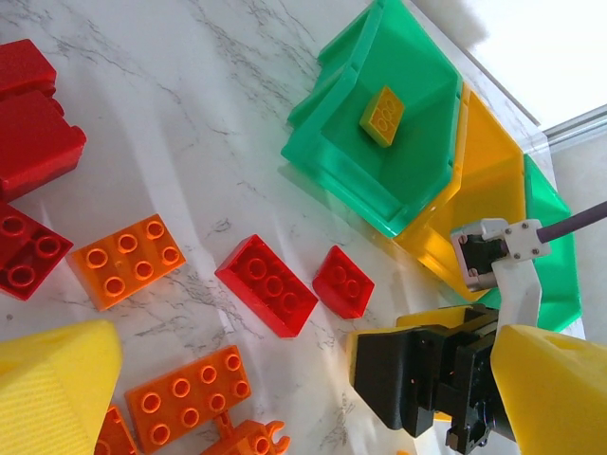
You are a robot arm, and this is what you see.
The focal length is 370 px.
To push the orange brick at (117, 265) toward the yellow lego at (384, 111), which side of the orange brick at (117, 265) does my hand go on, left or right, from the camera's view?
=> Left
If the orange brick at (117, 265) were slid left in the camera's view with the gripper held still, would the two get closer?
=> No
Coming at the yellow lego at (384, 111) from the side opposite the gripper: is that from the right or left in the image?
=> Right
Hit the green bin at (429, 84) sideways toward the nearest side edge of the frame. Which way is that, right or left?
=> Right
